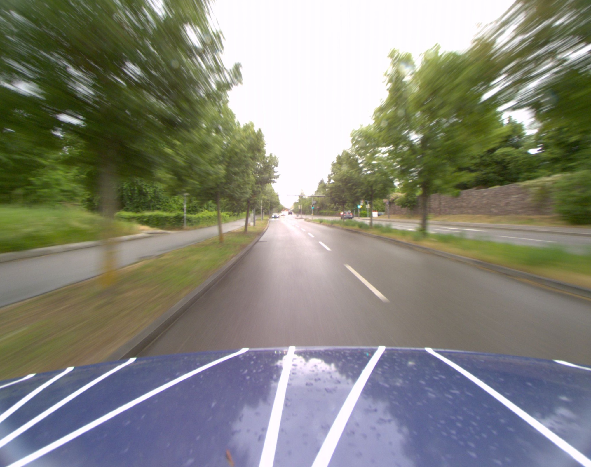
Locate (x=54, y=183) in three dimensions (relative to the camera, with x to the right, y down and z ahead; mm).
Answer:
(-16237, -3414, 17484)

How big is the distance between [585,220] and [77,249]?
27.3 m

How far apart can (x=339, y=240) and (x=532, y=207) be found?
19.0 meters

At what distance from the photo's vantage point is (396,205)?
153ft

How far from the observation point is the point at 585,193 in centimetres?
1689

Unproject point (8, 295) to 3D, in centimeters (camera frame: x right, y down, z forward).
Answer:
(-551, 117, 512)

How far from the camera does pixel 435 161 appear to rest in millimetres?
11486

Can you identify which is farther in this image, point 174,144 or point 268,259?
point 268,259

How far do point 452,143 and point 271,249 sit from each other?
8716 mm

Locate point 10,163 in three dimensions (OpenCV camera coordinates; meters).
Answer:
(-4.26, -1.04, 3.84)

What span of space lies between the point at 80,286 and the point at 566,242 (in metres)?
17.9

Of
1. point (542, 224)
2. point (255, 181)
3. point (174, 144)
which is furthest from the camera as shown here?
point (542, 224)

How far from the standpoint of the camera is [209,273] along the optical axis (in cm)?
739

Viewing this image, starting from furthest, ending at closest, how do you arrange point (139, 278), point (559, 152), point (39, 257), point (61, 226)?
point (559, 152) → point (61, 226) → point (39, 257) → point (139, 278)

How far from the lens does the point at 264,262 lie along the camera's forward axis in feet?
30.2

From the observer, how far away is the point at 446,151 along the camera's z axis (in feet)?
36.0

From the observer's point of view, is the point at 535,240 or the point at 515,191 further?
the point at 515,191

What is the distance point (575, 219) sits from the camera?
1744cm

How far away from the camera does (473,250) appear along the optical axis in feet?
29.8

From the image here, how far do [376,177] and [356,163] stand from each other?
9.54 feet

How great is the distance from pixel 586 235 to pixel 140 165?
63.5ft

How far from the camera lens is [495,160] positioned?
2880 cm

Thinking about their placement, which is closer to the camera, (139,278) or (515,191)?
(139,278)
